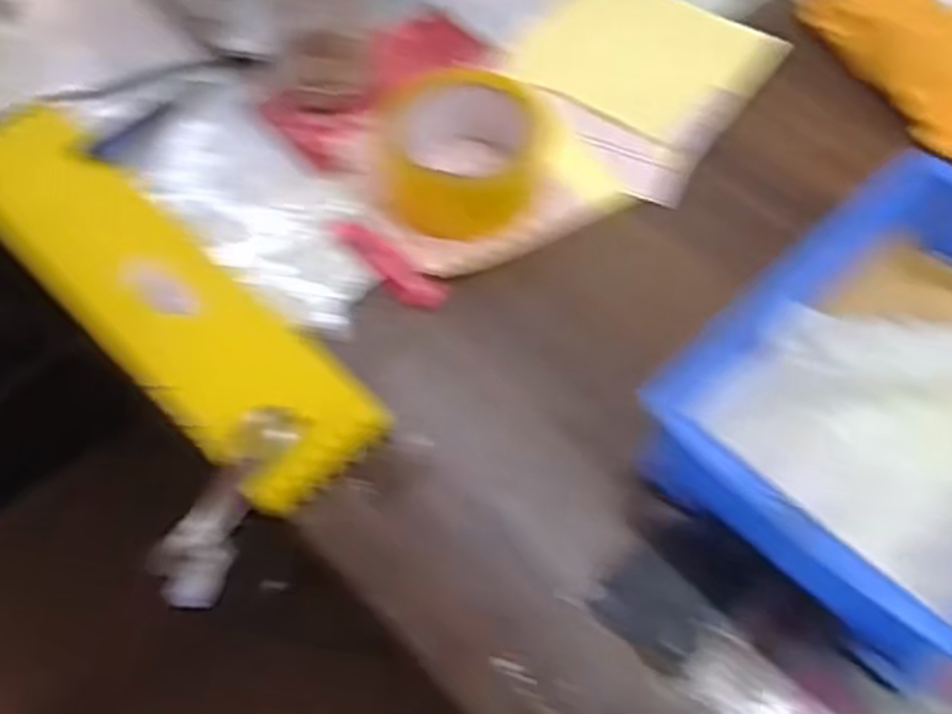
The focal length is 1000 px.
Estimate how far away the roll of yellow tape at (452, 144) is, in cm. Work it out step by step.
Opposite edges: (374, 154), (547, 154)
Physical span: about 10.9 cm
Span in pixels = 547 - 374 = 173 px
Depth = focal length * physical span / span in pixels = 1000 * 10.9 / 173 = 63.0 cm
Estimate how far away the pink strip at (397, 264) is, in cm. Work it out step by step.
Opposite edges: (335, 223), (438, 307)
Physical span: about 8.2 cm
Span in pixels = sqrt((438 - 335)^2 + (307 - 223)^2) = 133 px
Depth = focal length * physical span / span in pixels = 1000 * 8.2 / 133 = 61.7 cm
